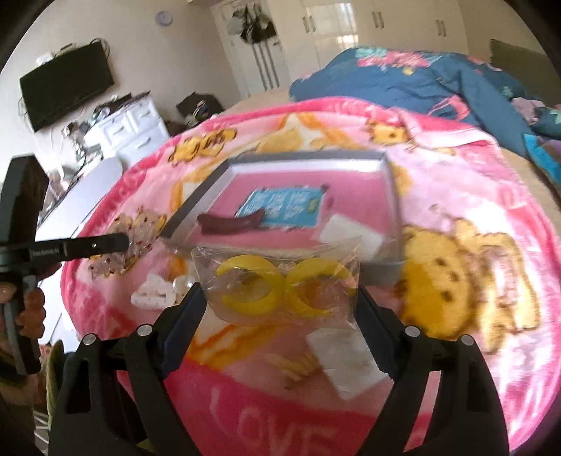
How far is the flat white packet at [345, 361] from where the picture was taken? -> Looks like 5.4 inches.
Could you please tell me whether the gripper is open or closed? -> Partly open
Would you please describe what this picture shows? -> A gripper with black jaws is over a bed with a pink patterned blanket, where a grey tray with a pink inside holds a few small items and other objects lie around it.
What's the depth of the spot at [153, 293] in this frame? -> Estimated at 8.7 inches.
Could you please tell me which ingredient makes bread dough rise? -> Yeast
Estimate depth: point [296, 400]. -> Depth: 5.4 inches.
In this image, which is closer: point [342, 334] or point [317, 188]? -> Point [342, 334], by the look of it.
